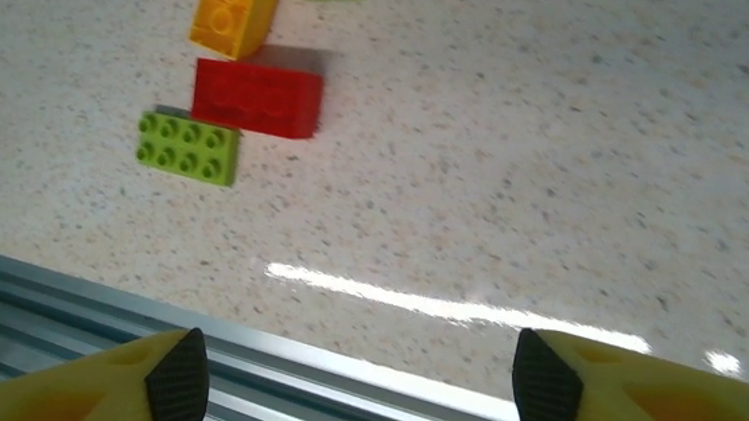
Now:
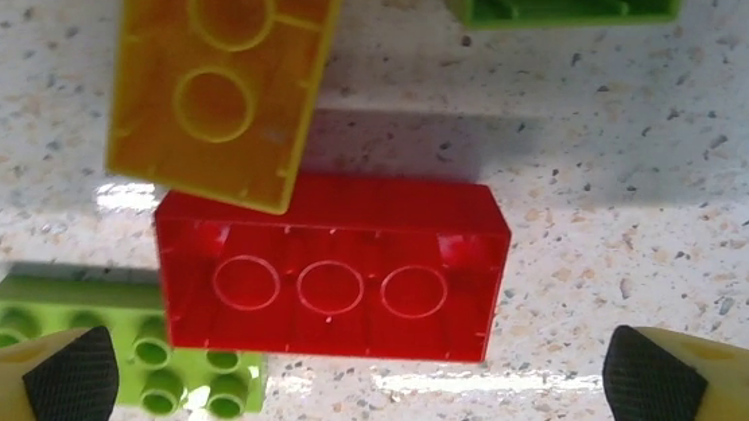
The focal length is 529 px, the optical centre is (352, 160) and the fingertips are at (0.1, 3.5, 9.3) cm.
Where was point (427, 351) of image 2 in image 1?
[279, 132]
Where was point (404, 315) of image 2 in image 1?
[271, 113]
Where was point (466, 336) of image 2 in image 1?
[290, 126]
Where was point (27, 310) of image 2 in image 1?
[154, 115]
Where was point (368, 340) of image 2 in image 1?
[260, 125]
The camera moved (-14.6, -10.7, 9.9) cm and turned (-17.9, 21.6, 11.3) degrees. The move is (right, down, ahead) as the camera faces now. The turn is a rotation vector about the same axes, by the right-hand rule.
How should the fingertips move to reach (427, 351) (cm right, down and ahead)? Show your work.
Same point in image 1: (279, 132)
Lens distortion: small
Corrected for the turn = (279, 132) rotated by (17.9, -21.6, -11.3) degrees = (15, -19)
Shift in x = 15 - 427 = -412 px
Pixels from centre = 15 - 352 = -337 px
Depth = (focal length · move right - pixels from centre · move ahead) / shift = (529 · (-14.6) - (-337) · 9.9) / (-412) = (-7723.4 - (-3336.3)) / (-412) = -4387.1 / (-412) = 10.6 cm
Right of the camera = (x - centre x) · depth / focal length = (427 - 352) · 10.6 / 529 = 1.5 cm
Down from the camera = (y - centre y) · depth / focal length = (351 - 160) · 10.6 / 529 = 3.8 cm
From the fingertips = (right, down, depth) - fingertips = (1.5, 3.8, 10.6) - (0.1, 3.5, 9.3) = (1.4, 0.3, 1.3) cm
Between the fingers? maybe
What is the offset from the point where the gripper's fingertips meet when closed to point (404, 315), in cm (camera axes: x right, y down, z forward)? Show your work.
Same point in image 1: (271, 113)
Lens distortion: small
Corrected for the turn = (271, 113) rotated by (17.9, -21.6, -11.3) degrees = (-5, -42)
Shift in x = -5 - 404 = -409 px
Pixels from centre = -5 - 352 = -357 px
Depth = (focal length · move right - pixels from centre · move ahead) / shift = (529 · (-14.6) - (-357) · 9.9) / (-409) = (-7723.4 - (-3534.3)) / (-409) = -4189.1 / (-409) = 10.2 cm
Right of the camera = (x - centre x) · depth / focal length = (404 - 352) · 10.2 / 529 = 1.0 cm
Down from the camera = (y - centre y) · depth / focal length = (315 - 160) · 10.2 / 529 = 3.0 cm
From the fingertips = (right, down, depth) - fingertips = (1.0, 3.0, 10.2) - (0.1, 3.5, 9.3) = (0.9, -0.5, 0.9) cm
Between the fingers? maybe
